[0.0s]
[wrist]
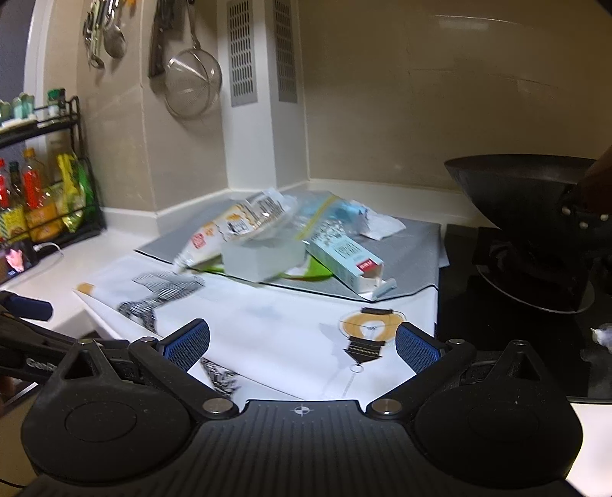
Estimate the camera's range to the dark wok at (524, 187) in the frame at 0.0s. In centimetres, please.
19.5

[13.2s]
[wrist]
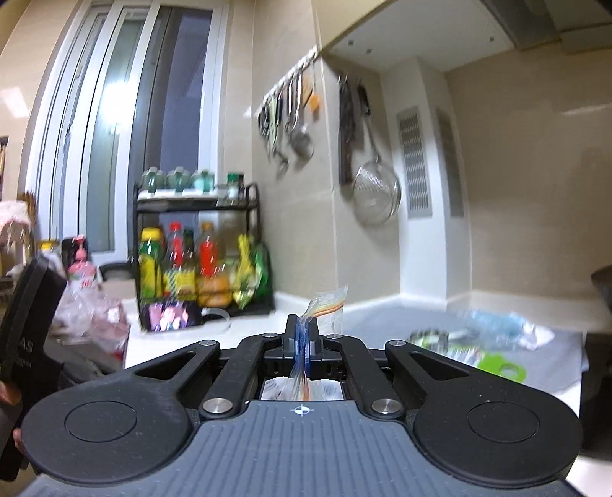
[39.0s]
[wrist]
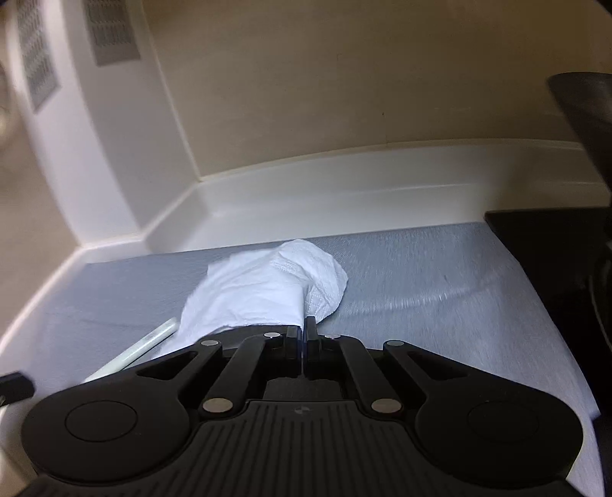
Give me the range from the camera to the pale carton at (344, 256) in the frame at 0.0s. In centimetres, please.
34.3

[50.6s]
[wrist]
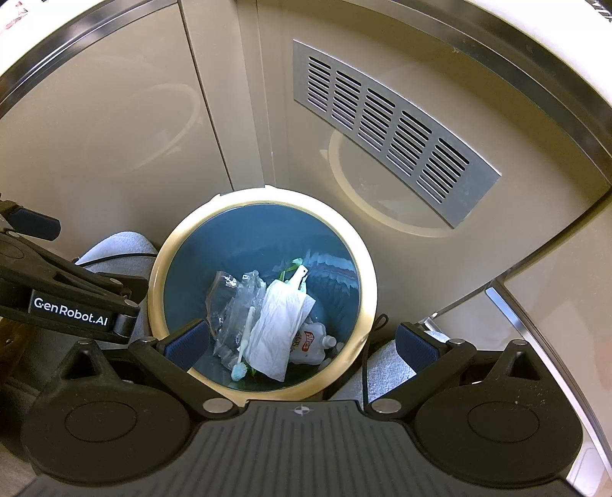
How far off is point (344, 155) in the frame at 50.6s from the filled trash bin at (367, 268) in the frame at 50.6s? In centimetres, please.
14.1

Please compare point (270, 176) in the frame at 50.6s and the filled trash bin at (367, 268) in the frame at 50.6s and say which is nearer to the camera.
filled trash bin at (367, 268) in the frame at 50.6s

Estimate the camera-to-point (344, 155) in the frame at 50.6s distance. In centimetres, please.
31.4

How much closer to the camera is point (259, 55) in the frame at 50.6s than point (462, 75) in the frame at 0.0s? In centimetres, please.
17.8

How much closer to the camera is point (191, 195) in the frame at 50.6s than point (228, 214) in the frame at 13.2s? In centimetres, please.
55.7

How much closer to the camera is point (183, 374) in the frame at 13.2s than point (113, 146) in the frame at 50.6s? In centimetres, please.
22.1

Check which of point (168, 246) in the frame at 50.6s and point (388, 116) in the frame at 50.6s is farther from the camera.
point (168, 246) in the frame at 50.6s

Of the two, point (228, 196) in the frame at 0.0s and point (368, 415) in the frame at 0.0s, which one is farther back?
point (228, 196) in the frame at 0.0s

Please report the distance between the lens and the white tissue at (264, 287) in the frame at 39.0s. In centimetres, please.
16.4

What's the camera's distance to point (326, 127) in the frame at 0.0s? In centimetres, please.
68.1

